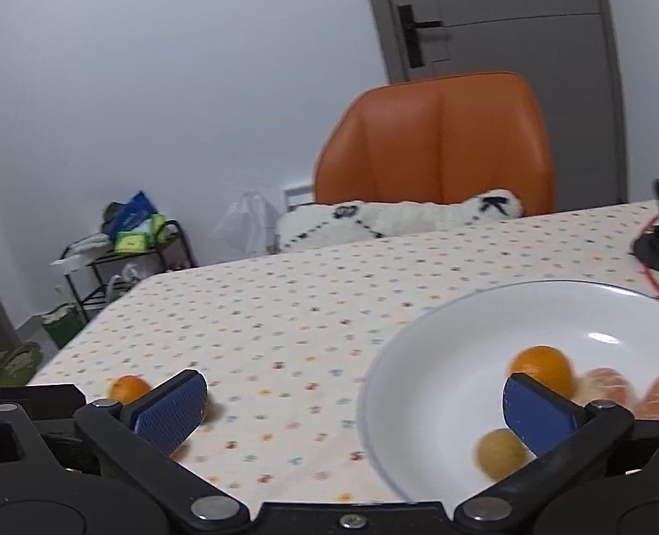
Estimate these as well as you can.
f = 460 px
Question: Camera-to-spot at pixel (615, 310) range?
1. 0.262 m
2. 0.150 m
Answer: 1.

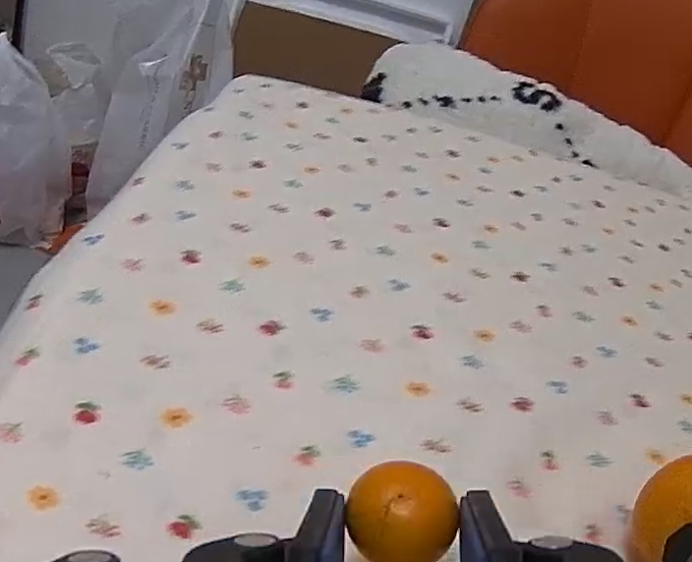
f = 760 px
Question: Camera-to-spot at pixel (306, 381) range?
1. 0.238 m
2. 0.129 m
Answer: 1.

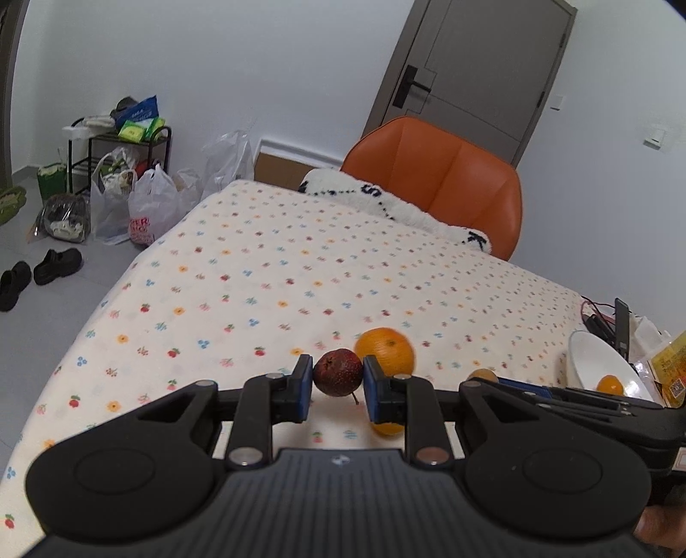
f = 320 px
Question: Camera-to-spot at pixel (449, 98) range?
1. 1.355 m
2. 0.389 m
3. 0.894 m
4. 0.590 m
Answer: 1.

